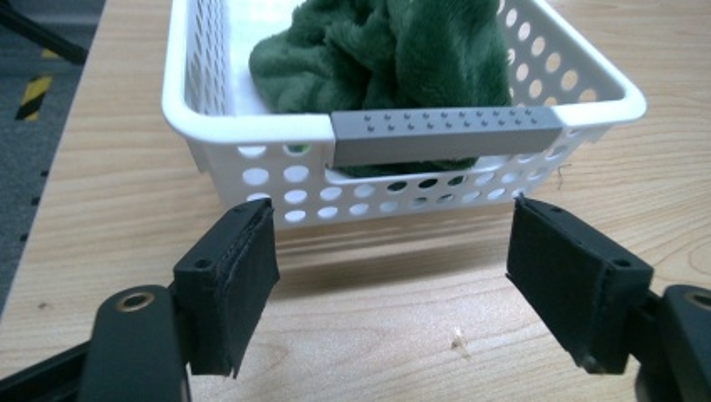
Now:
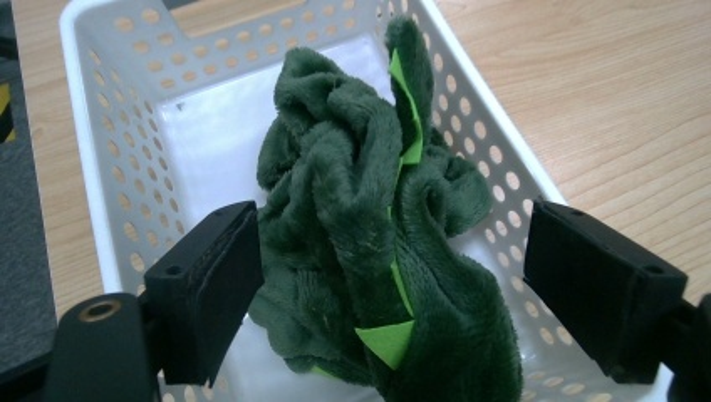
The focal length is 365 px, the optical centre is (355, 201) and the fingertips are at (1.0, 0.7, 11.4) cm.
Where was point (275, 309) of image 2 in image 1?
[298, 70]
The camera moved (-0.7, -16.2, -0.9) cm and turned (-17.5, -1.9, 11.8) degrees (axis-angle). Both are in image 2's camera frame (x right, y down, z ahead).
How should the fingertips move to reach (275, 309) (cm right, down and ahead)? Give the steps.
Same point in image 1: (298, 70)
Lens distortion: small
With the camera's turn undone = (298, 70) rotated by (17.5, 1.9, -11.8) degrees = (259, -57)
Disparity in y = -57 − 309 = -366 px
Pixels from centre = -57 − 201 = -258 px
Depth = (focal length × move down − pixels from centre × move ahead) / disparity = (365 × (-16.2) − (-258) × (-0.9)) / (-366) = (-5913 − 232.2) / (-366) = -6145.2 / (-366) = 16.8 cm
Right of the camera = (x − centre x) × depth / focal length = (275 − 355) × 16.8 / 365 = -3.7 cm
Down from the camera = (y − centre y) × depth / focal length = (309 − 201) × 16.8 / 365 = 5.0 cm
Offset = (right, down, depth) − fingertips = (-3.7, 5.0, 16.8) − (1.0, 0.7, 11.4) = (-4.7, 4.3, 5.4) cm
Between the fingers? no
